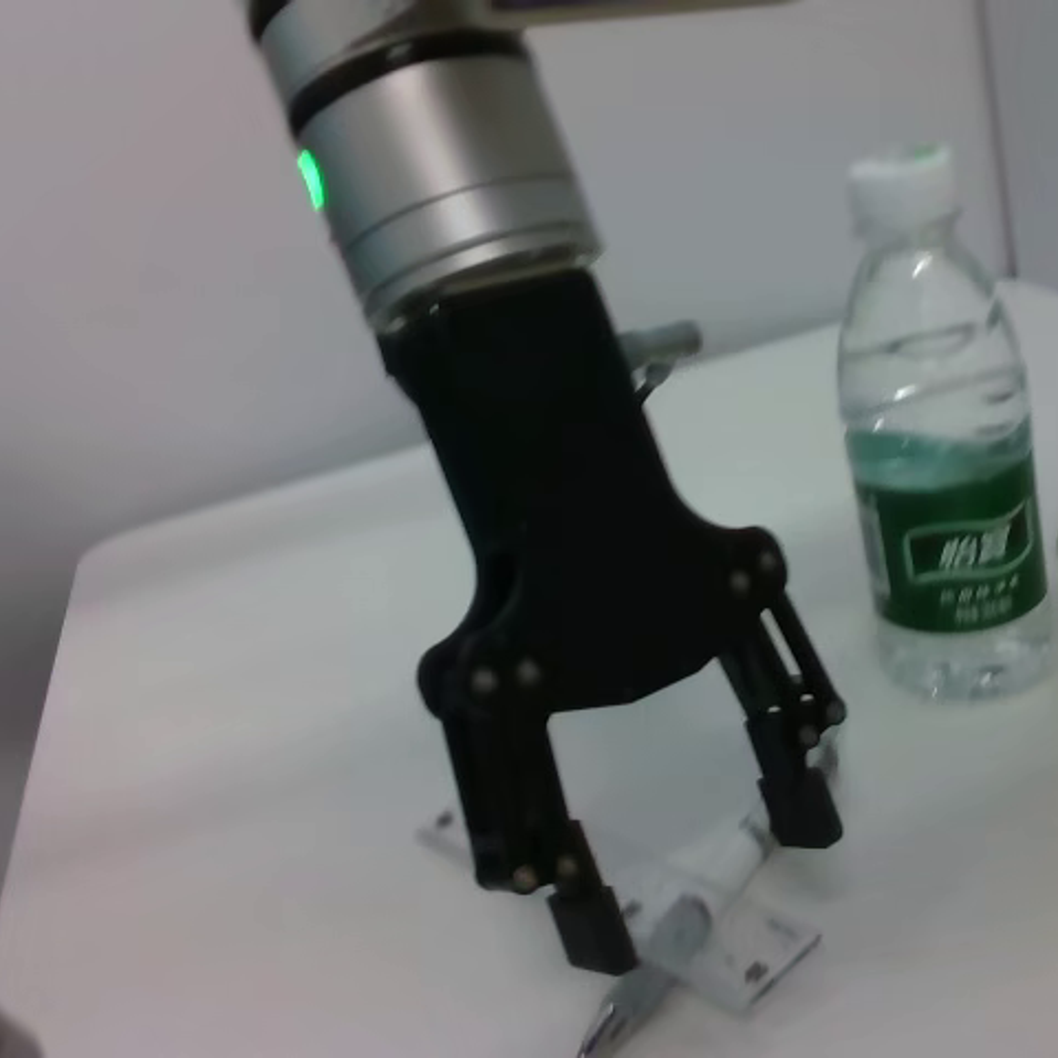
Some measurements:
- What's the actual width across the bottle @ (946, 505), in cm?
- 6 cm wide.
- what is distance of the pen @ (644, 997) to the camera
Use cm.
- The pen @ (644, 997) sits about 35 cm away.
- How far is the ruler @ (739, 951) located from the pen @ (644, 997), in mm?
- Somewhere around 28 mm.
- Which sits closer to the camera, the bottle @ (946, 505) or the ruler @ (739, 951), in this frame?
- The ruler is the nearer one.
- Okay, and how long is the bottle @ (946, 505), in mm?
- Around 174 mm, longest side.
